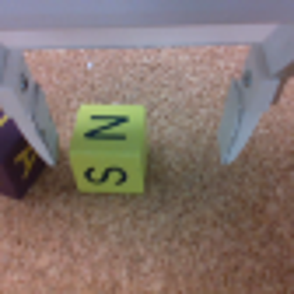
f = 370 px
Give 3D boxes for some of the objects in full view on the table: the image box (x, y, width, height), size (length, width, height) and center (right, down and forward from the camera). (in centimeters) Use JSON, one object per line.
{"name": "yellow-green letter cube", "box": [70, 105, 77, 87], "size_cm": [3.5, 3.5, 3.4], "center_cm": [-1.8, 0.2, 19.5]}

